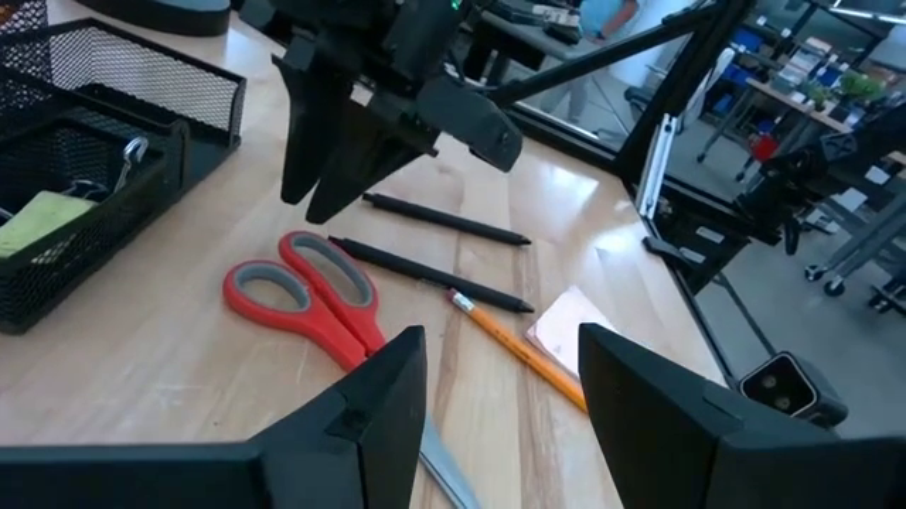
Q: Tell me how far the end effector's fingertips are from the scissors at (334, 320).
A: 14.3 cm
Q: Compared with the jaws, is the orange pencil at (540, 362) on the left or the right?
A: right
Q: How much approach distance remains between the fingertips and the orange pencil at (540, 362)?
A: 13.9 cm
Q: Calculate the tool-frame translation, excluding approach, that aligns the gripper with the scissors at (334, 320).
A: 7.3 cm left and 5.3 cm down
